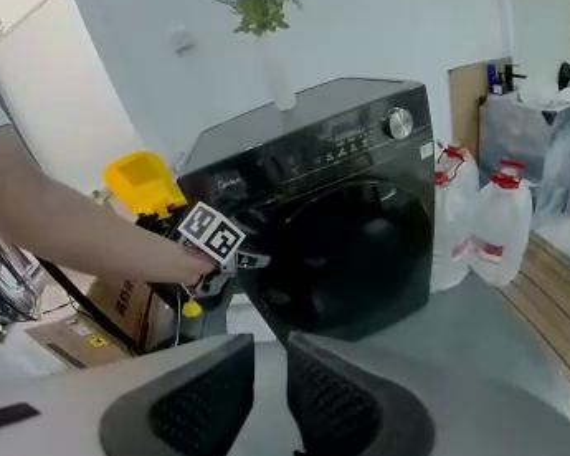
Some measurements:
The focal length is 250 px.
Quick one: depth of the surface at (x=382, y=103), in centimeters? 46.1 centimeters.
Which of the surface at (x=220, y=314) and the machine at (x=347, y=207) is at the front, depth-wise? The machine at (x=347, y=207).
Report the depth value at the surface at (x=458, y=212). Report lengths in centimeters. 76.6 centimeters.
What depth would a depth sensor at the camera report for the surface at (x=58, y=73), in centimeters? 92.6 centimeters.
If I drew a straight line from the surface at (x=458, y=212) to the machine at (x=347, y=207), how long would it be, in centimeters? 48.7 centimeters.
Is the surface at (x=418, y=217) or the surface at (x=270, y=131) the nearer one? The surface at (x=270, y=131).
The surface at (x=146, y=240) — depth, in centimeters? 37.1 centimeters.
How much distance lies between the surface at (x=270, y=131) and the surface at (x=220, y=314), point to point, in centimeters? 103.1 centimeters.
